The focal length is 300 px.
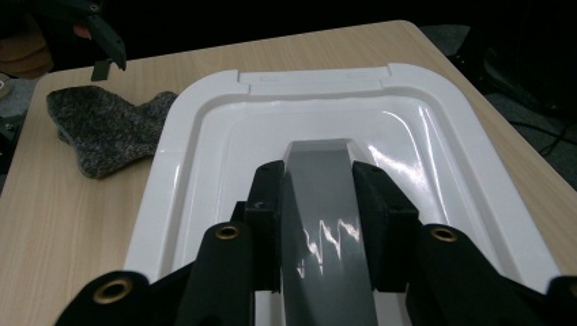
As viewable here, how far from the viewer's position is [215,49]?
18.38 inches

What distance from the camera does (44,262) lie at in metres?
0.27

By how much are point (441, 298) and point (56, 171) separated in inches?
15.86

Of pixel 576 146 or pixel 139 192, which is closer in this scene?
pixel 139 192

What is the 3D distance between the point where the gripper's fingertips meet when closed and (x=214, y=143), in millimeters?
62

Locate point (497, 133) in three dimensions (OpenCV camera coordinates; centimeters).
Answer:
(26.5, -3.7, 37.2)

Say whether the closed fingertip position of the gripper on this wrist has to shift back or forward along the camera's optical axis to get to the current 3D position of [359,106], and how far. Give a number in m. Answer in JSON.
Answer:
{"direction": "forward", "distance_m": 0.059}

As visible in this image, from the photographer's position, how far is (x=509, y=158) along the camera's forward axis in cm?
34.9

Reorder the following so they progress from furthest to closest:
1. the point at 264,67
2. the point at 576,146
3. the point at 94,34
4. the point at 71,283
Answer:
the point at 576,146 > the point at 264,67 > the point at 71,283 > the point at 94,34

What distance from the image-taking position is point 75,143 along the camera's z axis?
12.42 inches

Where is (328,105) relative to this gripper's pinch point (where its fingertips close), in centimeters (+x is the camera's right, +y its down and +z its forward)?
(1.4, -4.0, 5.7)

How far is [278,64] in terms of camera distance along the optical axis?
0.45m

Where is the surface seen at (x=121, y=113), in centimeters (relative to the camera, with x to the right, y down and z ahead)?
(-17.3, -5.2, 30.6)

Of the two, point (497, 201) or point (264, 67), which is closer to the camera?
point (497, 201)

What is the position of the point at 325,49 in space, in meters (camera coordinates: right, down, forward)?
(0.060, -0.181, 0.470)

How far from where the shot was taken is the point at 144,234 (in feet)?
0.34

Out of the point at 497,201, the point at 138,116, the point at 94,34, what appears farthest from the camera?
the point at 138,116

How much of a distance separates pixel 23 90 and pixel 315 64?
5.190 ft

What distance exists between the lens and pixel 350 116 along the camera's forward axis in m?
0.17

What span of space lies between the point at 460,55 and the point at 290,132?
5.150 ft

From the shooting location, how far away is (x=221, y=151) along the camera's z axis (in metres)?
0.14

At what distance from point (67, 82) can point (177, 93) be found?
164 mm

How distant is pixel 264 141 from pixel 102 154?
0.803 feet

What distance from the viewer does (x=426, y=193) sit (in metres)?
0.13

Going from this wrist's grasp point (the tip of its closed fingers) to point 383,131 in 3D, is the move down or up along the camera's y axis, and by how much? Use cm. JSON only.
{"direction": "up", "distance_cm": 2.4}

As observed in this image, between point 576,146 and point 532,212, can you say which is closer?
point 532,212

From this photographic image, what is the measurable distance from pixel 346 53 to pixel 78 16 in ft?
1.15
